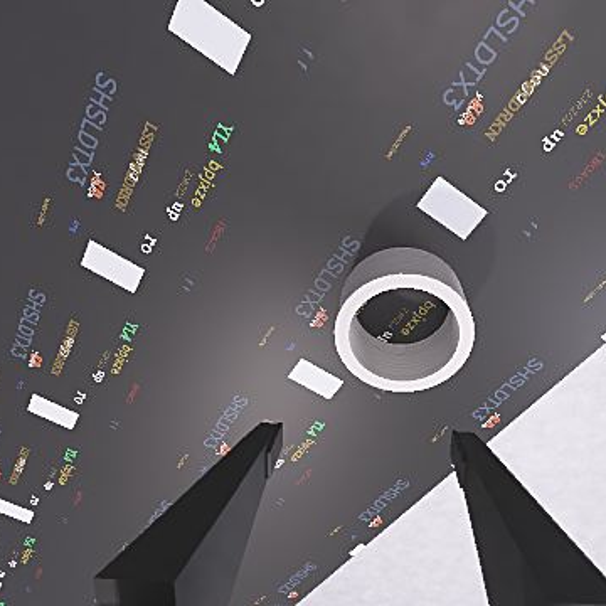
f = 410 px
Figure out the distance from the fingertips to the roll of tape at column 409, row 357. I need it in centimeters. Answer in JSON.
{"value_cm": 16}
Is the point at column 96, row 359 rightward of where the gripper currently is? Answer in JSON.
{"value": false}
Which one's closer to my fingers, the point at column 290, row 512 or the point at column 350, row 105? Answer in JSON.
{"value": "point at column 350, row 105"}
